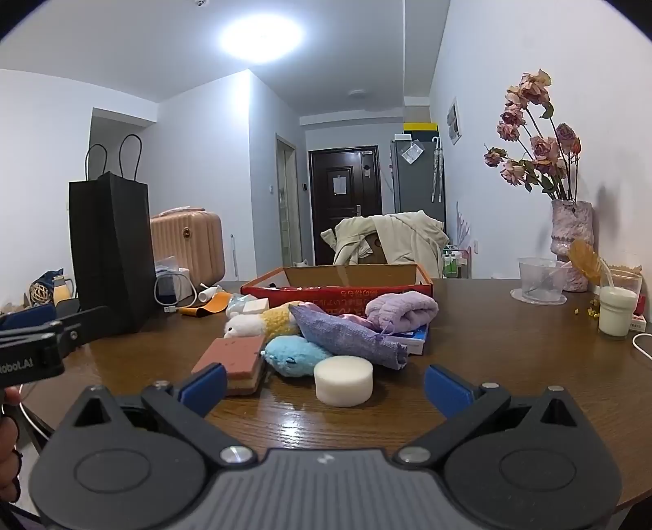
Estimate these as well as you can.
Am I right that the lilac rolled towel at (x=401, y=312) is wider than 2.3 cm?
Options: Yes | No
Yes

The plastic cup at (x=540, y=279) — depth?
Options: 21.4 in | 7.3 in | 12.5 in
21.4 in

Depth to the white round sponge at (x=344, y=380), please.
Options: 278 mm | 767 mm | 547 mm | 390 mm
278 mm

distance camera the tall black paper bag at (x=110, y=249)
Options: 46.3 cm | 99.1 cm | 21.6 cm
46.3 cm

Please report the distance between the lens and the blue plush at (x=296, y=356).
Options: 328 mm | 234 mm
328 mm

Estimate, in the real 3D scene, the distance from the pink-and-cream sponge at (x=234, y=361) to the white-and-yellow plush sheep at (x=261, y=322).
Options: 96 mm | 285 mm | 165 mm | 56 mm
96 mm

